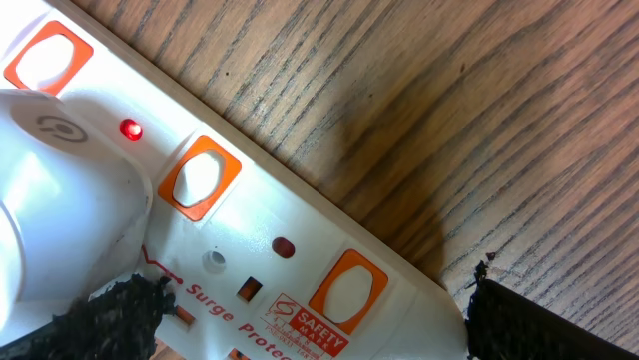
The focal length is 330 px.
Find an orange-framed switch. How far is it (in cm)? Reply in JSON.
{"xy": [54, 29], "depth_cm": 9.3}
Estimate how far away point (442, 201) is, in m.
0.110
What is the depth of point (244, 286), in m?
0.096
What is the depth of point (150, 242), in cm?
9.7
